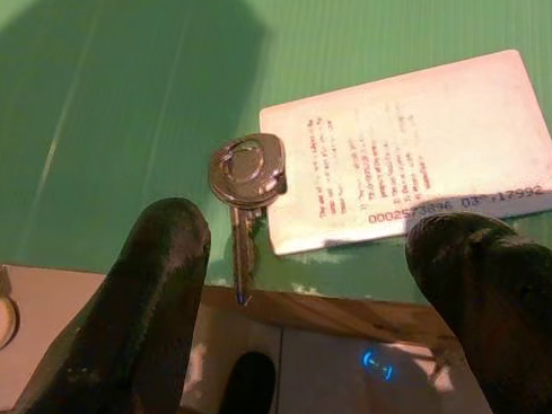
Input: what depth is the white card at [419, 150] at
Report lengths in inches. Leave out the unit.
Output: 5.5
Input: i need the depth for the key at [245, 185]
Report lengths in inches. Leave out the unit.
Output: 5.9
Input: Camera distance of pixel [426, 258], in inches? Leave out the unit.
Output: 3.8
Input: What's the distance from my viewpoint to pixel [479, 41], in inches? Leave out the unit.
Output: 6.1
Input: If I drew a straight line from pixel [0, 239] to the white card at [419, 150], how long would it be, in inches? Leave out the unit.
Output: 6.4
